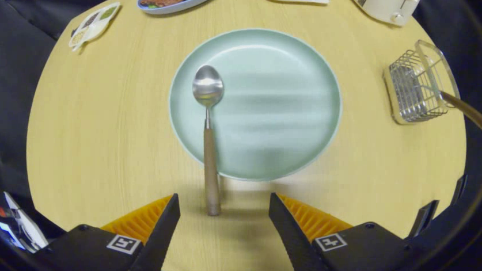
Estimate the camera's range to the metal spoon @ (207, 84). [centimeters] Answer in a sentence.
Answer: I'd estimate 23.2 centimeters.
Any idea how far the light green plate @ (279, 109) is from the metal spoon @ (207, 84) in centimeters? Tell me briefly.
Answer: Around 9.6 centimeters, point to point.
